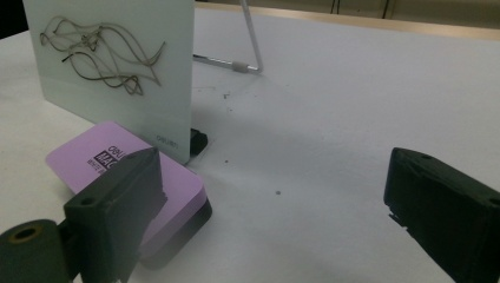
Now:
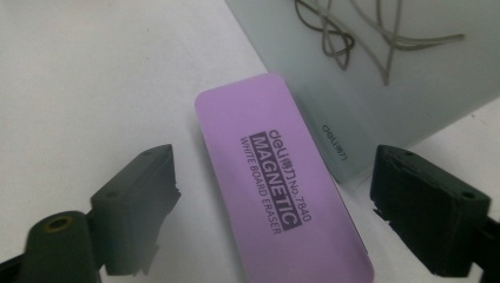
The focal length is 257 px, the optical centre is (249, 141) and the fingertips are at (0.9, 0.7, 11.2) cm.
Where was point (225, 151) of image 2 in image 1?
[76, 173]
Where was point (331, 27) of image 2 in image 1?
[125, 78]
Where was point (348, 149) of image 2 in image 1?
[174, 138]
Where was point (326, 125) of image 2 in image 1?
[158, 135]
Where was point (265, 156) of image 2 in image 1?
[108, 161]
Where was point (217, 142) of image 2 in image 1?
[68, 171]
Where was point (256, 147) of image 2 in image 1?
[100, 160]
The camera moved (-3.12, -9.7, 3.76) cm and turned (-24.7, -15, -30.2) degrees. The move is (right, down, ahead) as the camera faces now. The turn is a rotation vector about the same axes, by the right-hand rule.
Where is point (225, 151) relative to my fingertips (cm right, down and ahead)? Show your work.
Same point in image 1: (76, 173)
Lens distortion: small
Corrected for the turn = (76, 173) rotated by (24.7, 15, 30.2) degrees = (182, -8)
Shift in y = -8 − 151 = -159 px
Pixels from centre = -8 − 141 = -149 px
Depth = (focal length × move down − pixels from centre × move ahead) / shift = (257 × (-9.7) − (-149) × 3.76) / (-159) = (-2492.9 − (-560.24)) / (-159) = -1932.66 / (-159) = 12.2 cm
Right of the camera = (x − centre x) × depth / focal length = (225 − 249) × 12.2 / 257 = -1.1 cm
Down from the camera = (y − centre y) × depth / focal length = (151 − 141) × 12.2 / 257 = 0.5 cm
Offset = (right, down, depth) − fingertips = (-1.1, 0.5, 12.2) − (0.9, 0.7, 11.2) = (-2.0, -0.2, 1.0) cm
Would the fingertips close on that exact spot? maybe
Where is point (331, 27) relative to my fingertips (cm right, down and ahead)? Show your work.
Same point in image 1: (125, 78)
Lens distortion: small
Corrected for the turn = (125, 78) rotated by (24.7, 15, 30.2) degrees = (265, -100)
Shift in y = -100 − 27 = -127 px
Pixels from centre = -100 − 141 = -241 px
Depth = (focal length × move down − pixels from centre × move ahead) / shift = (257 × (-9.7) − (-241) × 3.76) / (-127) = (-2492.9 − (-906.16)) / (-127) = -1586.74 / (-127) = 12.5 cm
Right of the camera = (x − centre x) × depth / focal length = (331 − 249) × 12.5 / 257 = 4.0 cm
Down from the camera = (y − centre y) × depth / focal length = (27 − 141) × 12.5 / 257 = -5.5 cm
Offset = (right, down, depth) − fingertips = (4.0, -5.5, 12.5) − (0.9, 0.7, 11.2) = (3.1, -6.2, 1.3) cm
Would the fingertips close on that exact spot? no
